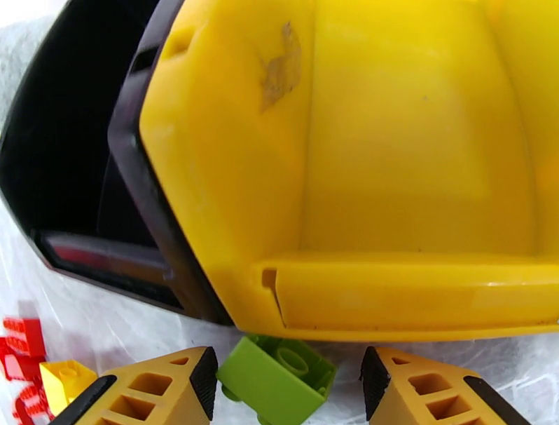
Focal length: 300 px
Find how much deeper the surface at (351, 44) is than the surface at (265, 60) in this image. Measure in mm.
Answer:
51
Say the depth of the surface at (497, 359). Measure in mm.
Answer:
80
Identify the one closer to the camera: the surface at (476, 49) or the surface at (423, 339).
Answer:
surface at (423, 339)
